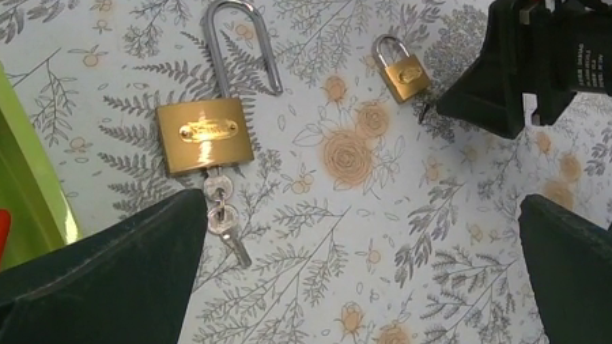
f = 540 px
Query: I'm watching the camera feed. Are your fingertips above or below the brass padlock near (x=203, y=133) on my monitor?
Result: The fingertips appear below the brass padlock near (x=203, y=133) in the photo.
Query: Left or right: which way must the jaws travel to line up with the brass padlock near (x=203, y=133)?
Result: The answer is left.
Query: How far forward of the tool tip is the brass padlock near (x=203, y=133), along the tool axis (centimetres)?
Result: 14.1 cm from the fingertips.
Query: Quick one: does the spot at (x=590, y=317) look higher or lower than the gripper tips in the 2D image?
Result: In the 2D image, the spot at (x=590, y=317) appears lower than the gripper tips.
